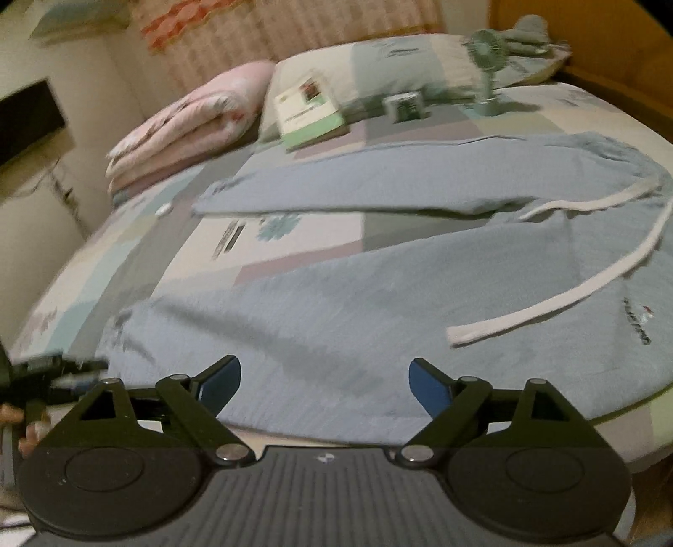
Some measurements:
which farther pixel column 335, row 427 or pixel column 442, row 481: pixel column 335, row 427
sensor-to-pixel column 125, row 309 distance: 45.3cm
pixel column 231, row 30 observed depth: 169.7cm
pixel column 428, row 299 or pixel column 59, row 312 nearer camera: pixel column 428, row 299
straight-line distance pixel column 507, row 408 to pixel column 125, row 309: 54.7cm
est. distance pixel column 59, row 312 to pixel column 428, row 299: 89.8cm
